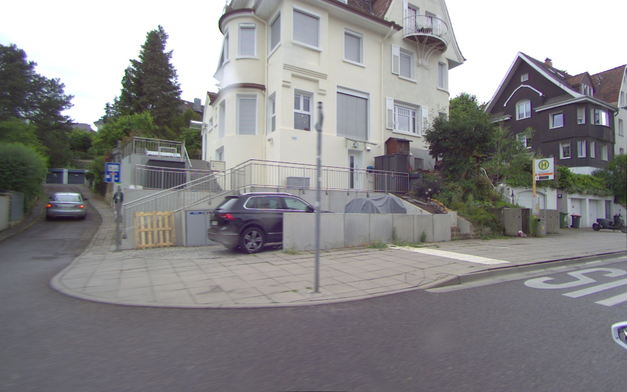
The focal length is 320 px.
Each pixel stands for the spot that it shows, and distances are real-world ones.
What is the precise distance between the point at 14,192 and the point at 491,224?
868 inches

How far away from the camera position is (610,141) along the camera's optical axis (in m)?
33.4

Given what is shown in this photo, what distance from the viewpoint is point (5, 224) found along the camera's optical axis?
1415 cm

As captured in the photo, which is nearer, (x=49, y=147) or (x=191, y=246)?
(x=191, y=246)

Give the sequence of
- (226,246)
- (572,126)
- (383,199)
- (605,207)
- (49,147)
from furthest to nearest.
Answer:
1. (49,147)
2. (572,126)
3. (605,207)
4. (383,199)
5. (226,246)

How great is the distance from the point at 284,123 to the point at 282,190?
384 centimetres

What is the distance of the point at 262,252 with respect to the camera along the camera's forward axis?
335 inches

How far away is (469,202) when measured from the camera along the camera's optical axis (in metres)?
14.3

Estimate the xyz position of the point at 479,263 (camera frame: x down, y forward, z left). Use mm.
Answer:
(1277, 6574, -3340)

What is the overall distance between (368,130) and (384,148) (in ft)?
4.22

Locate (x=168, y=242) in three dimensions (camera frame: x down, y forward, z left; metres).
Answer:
(1.52, 11.65, 5.32)

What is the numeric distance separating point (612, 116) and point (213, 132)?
4043cm

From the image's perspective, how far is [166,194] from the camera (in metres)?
13.3

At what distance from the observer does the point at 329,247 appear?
30.5ft

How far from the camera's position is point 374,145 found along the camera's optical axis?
17230mm

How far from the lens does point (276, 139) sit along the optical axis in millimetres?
14574

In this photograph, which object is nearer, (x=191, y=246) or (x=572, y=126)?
(x=191, y=246)

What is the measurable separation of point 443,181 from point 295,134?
7.50m

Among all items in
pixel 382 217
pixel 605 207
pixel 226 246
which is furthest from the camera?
pixel 605 207

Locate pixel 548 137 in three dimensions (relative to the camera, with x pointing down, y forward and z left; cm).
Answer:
(-590, 3228, -2333)

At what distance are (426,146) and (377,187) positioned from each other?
6283 mm

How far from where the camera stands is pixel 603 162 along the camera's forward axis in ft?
88.3
